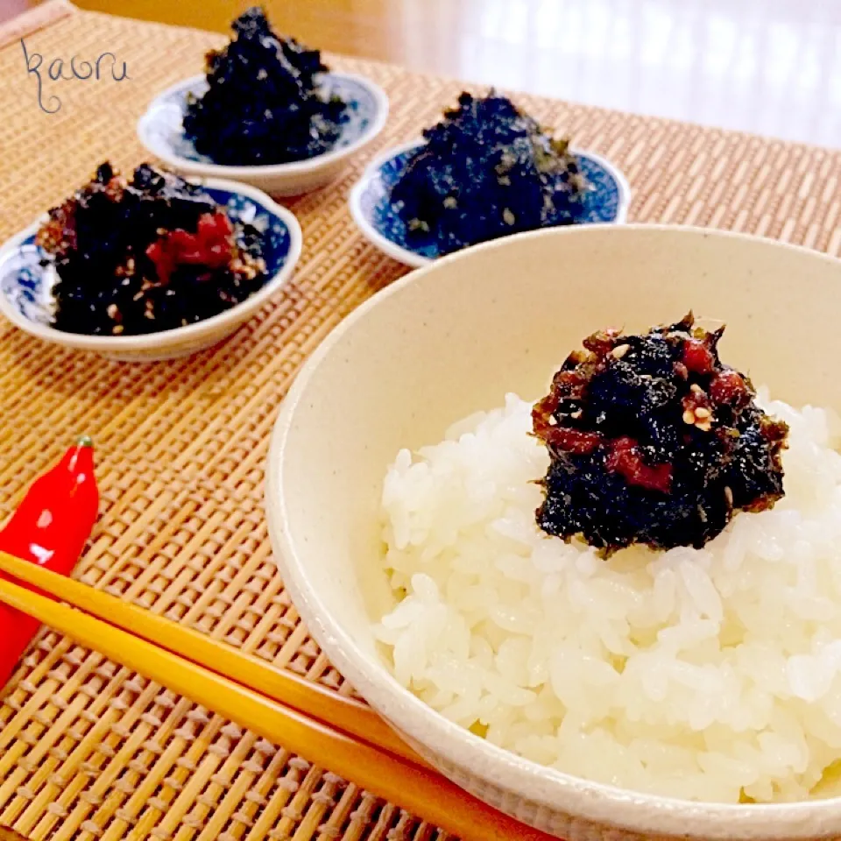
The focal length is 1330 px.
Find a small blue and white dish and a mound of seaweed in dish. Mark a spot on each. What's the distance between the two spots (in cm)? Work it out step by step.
Small blue and white dish: at (418, 256), depth ≈ 36.6 cm
Mound of seaweed in dish: at (654, 441), depth ≈ 24.8 cm
Gap across the image ≈ 6.6 cm
Depth gap = 36.6 − 24.8 = 11.8 cm
Distance = √(gap across the image² + depth gap²) = √(6.6² + 11.8²) = 13.5 cm
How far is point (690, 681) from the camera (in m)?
0.24
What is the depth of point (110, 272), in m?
0.34
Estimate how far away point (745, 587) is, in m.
0.25
